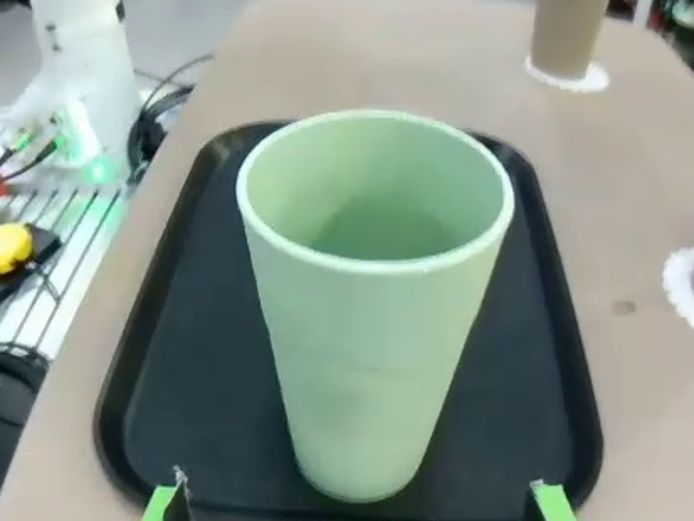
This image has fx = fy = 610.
Give me the range from the camera to the surface at x=73, y=224. (Unit: centimetres) Roughly is fine. Spell it out. Sixty-five centimetres.
For this image, determine the depth of the surface at x=32, y=505. (Unit: centimetres) Roughly is fine. Spell it out. Twenty-six centimetres.
whats closer to the camera the surface at x=256, y=64 or the surface at x=372, y=133 The surface at x=372, y=133.
